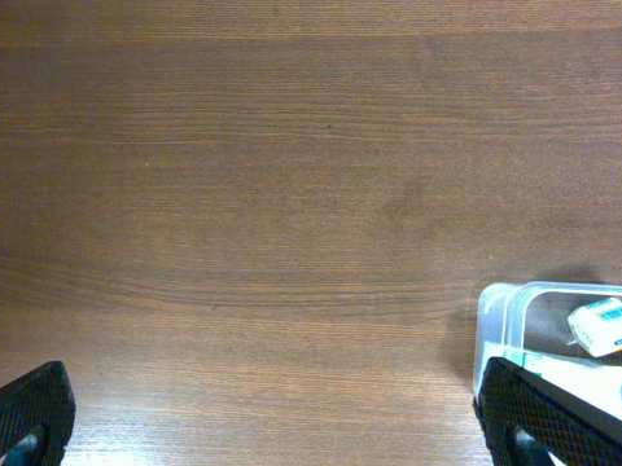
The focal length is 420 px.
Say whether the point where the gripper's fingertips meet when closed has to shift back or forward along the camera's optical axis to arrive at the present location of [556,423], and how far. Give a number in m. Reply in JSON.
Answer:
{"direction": "back", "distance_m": 0.022}

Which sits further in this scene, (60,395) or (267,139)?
(267,139)

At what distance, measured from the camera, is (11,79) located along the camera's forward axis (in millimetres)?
429

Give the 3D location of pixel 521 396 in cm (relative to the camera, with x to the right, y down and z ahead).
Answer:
(4.0, 3.1, 8.3)

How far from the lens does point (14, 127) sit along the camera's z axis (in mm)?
427

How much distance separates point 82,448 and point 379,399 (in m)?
0.31

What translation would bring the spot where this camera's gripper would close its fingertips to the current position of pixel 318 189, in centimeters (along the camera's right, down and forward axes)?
(1.4, -7.7, 32.1)

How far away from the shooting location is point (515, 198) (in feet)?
1.34

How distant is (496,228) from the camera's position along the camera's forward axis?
1.343ft

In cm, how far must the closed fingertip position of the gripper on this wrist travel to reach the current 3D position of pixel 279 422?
35.1

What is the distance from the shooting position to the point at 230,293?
1.362 ft

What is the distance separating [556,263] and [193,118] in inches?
14.86

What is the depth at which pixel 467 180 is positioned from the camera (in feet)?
1.35

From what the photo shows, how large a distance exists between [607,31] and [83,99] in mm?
519

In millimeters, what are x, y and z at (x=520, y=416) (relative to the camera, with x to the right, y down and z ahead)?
(40, 35, 83)

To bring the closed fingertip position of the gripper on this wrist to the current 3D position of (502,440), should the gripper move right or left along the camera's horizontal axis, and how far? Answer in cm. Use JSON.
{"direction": "right", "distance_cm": 4.8}

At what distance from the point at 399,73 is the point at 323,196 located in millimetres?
141

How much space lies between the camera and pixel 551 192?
1.342ft

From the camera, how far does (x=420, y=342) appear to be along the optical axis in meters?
0.41

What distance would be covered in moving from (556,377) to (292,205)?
0.904ft

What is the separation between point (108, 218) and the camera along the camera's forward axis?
0.42m

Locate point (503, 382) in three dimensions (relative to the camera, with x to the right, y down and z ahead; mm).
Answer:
(39, 31, 89)

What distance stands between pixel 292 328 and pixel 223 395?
0.318 feet

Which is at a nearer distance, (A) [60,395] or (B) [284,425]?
(A) [60,395]
